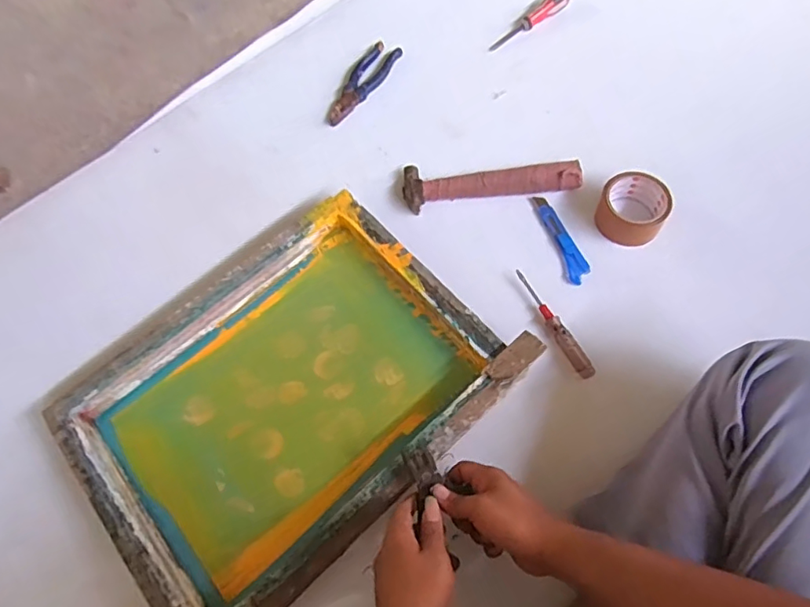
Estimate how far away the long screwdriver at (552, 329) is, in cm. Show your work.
Edge pixels: (516, 270), (591, 377)
Real size across the line of sight ~ 17.4 cm
Size in the image = sqrt((591 - 516)**2 + (377 - 270)**2) = 131 px
Focal length ~ 520 px
Distance = focal length * real size / size in the image = 520 * 17.4 / 131 = 69.1 cm
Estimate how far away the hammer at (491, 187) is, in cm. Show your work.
Edge pixels: (401, 190), (582, 183)
Real size across the line of sight ~ 27.1 cm
Size in the image = sqrt((582 - 401)**2 + (190 - 183)**2) = 181 px
Distance = focal length * real size / size in the image = 520 * 27.1 / 181 = 77.9 cm
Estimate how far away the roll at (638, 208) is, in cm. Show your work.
Edge pixels: (595, 210), (672, 209)
Real size across the line of sight ~ 11.0 cm
Size in the image = sqrt((672 - 595)**2 + (210 - 209)**2) = 77 px
Distance = focal length * real size / size in the image = 520 * 11.0 / 77 = 74.3 cm
